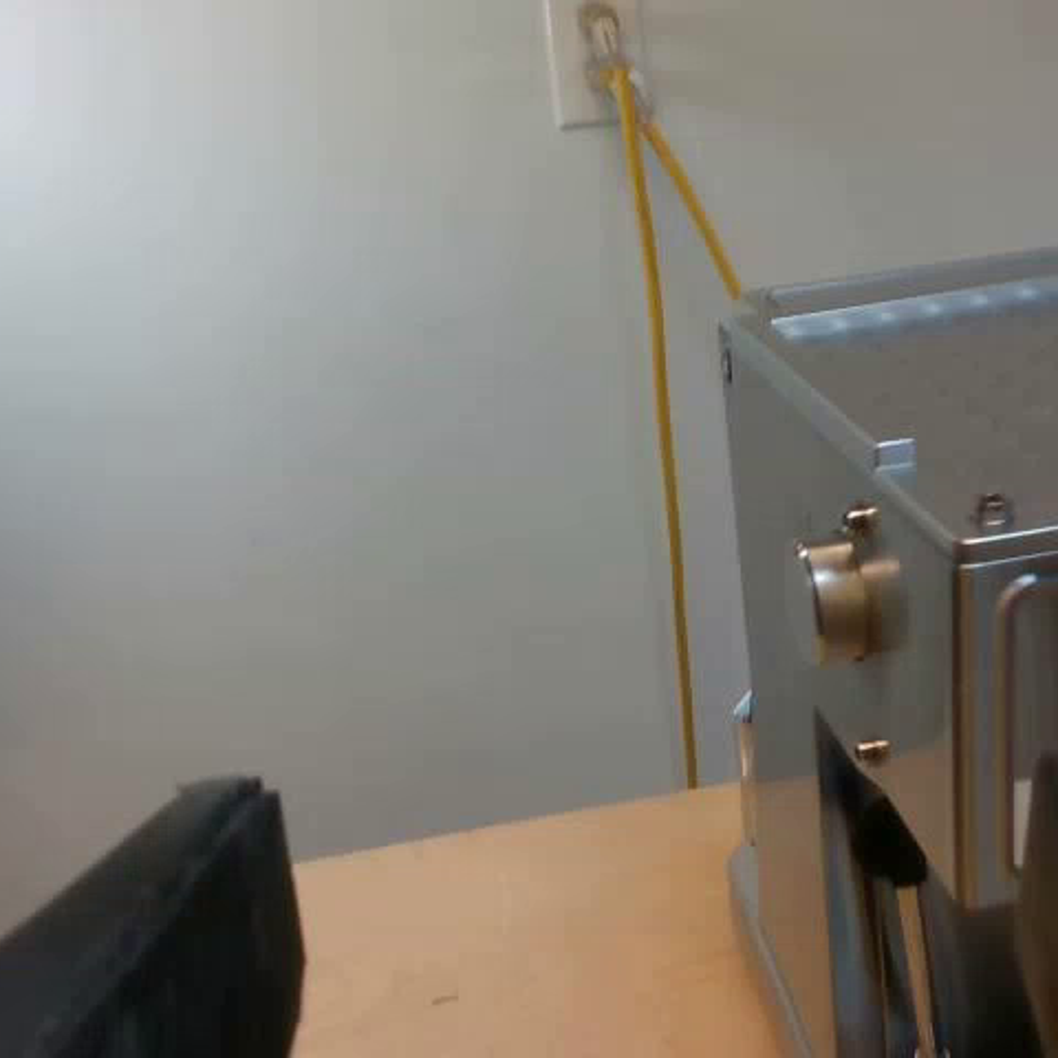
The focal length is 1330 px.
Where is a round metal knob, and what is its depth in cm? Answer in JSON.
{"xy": [827, 596], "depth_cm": 37.3}
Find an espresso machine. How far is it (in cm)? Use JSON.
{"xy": [1019, 472], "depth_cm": 32.7}
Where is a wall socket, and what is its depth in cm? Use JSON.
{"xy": [578, 109], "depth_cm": 111.9}
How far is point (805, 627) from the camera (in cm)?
39.0
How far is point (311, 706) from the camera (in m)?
1.27
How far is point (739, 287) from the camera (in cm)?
117.6
